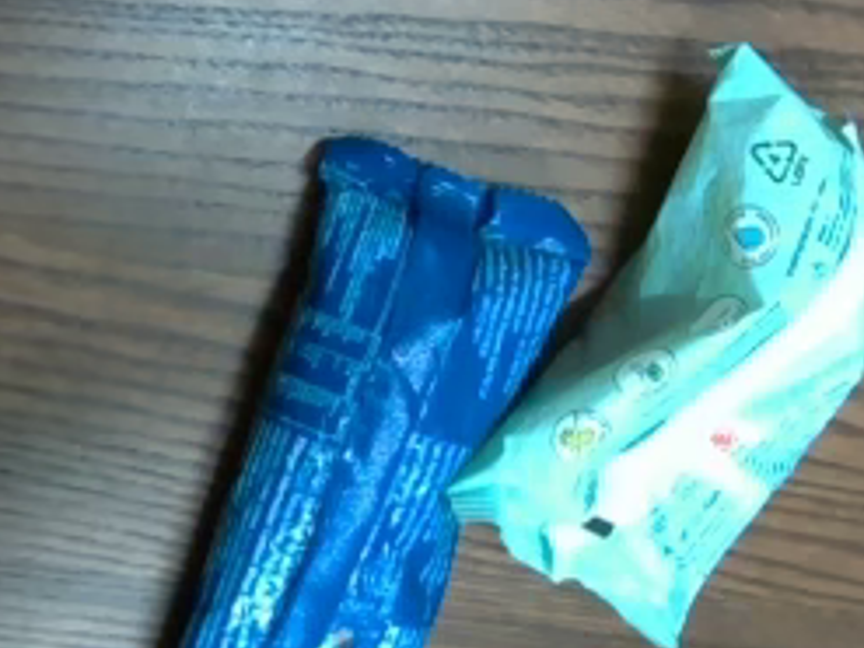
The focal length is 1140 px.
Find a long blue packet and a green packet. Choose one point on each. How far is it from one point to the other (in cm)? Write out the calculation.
Long blue packet: pixel (449, 253), depth ≈ 23.8 cm
Green packet: pixel (627, 474), depth ≈ 25.0 cm
Difference across the image ≈ 6.2 cm
Depth difference = 25.0 − 23.8 = 1.2 cm
Distance = √(difference across the image² + depth difference²) = √(6.2² + 1.2²) = 6.3 cm
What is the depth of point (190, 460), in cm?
26.0
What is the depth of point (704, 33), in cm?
25.6
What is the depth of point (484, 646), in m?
0.29
